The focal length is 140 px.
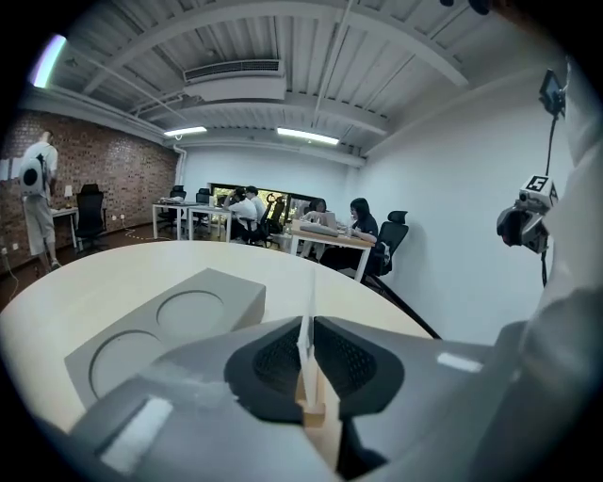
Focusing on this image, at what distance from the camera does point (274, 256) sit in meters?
0.522

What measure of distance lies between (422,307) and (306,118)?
11.794ft

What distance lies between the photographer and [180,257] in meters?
0.349

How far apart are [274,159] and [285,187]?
0.800 metres

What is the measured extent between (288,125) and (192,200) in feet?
10.854

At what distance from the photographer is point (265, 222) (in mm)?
2390

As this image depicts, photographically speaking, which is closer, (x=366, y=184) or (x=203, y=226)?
(x=366, y=184)

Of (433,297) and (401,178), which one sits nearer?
(433,297)

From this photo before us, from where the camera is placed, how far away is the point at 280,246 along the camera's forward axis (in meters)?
3.154

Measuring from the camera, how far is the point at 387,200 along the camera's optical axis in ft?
6.701

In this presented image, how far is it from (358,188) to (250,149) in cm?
293.2

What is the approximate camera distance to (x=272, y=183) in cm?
349.7

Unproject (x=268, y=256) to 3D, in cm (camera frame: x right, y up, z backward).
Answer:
(-13.5, -4.4, -50.9)

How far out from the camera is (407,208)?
1.608 meters

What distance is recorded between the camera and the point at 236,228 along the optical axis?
2166 millimetres

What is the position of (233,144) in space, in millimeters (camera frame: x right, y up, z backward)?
(-1691, 2363, -2745)

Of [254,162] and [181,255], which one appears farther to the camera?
[254,162]
